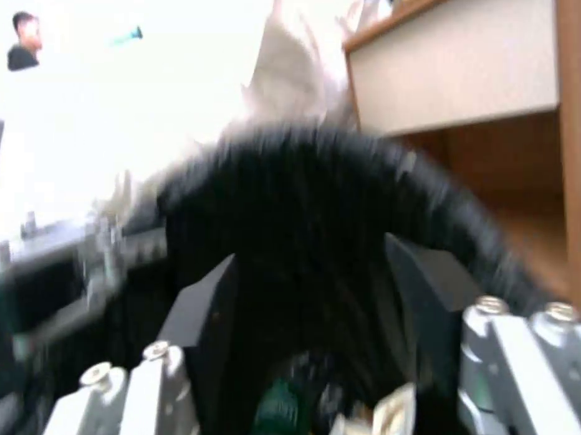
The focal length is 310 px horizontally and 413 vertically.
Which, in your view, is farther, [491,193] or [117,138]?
[491,193]

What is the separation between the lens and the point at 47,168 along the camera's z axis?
444 millimetres

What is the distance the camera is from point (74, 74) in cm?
47.3

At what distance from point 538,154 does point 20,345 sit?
888mm

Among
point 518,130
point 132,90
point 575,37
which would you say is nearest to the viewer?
point 575,37

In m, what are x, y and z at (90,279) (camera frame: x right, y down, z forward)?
(-0.120, 0.028, 0.184)

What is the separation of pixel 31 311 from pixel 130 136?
1.226 ft

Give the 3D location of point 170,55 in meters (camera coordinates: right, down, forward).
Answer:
(-0.209, -0.213, 0.532)

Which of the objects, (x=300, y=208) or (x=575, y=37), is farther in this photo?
(x=575, y=37)

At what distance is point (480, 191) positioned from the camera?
818mm

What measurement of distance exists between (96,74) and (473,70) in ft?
1.908

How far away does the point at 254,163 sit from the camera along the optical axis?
8.47 inches

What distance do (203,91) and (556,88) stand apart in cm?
52.1

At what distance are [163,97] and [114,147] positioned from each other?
0.325 feet

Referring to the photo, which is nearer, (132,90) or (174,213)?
(174,213)

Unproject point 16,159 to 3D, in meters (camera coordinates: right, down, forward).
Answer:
(-0.383, -0.062, 0.429)

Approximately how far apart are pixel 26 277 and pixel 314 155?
0.565ft

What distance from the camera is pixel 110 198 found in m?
0.489

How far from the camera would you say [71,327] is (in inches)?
7.06

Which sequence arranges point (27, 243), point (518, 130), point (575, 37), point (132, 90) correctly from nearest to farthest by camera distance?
point (27, 243)
point (575, 37)
point (132, 90)
point (518, 130)

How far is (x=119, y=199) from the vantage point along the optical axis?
1.633 feet

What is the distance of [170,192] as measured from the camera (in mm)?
220

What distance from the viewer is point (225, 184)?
222 millimetres
